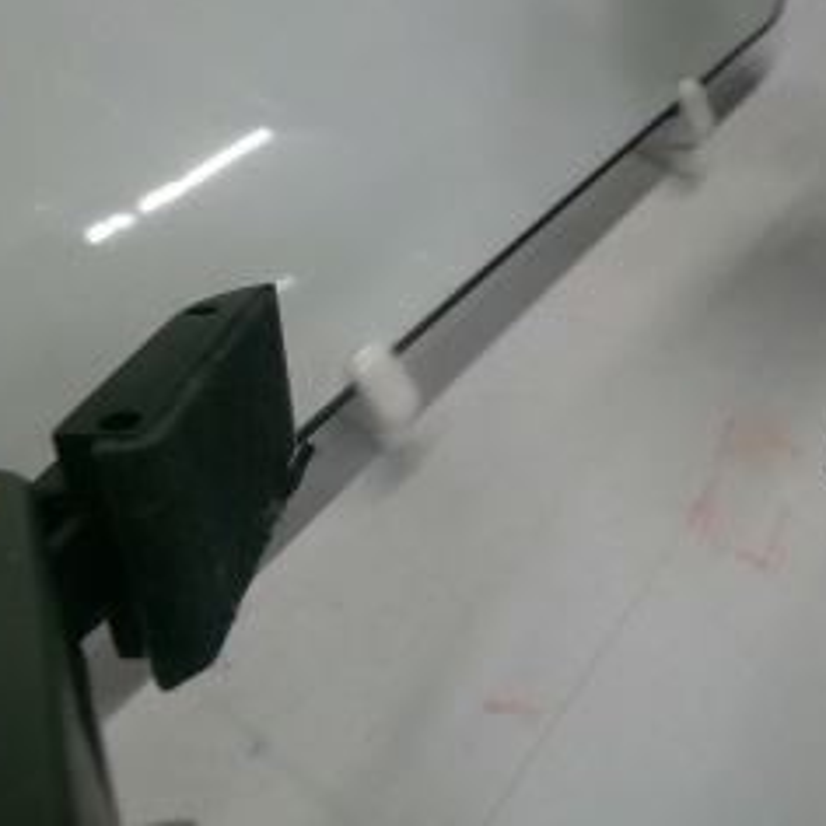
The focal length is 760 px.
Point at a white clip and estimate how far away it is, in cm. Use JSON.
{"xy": [383, 383], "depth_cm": 19.1}
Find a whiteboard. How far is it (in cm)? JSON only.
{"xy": [78, 155], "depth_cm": 14.4}
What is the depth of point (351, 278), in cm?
18.8
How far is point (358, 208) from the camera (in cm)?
18.8
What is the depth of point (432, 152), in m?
0.20
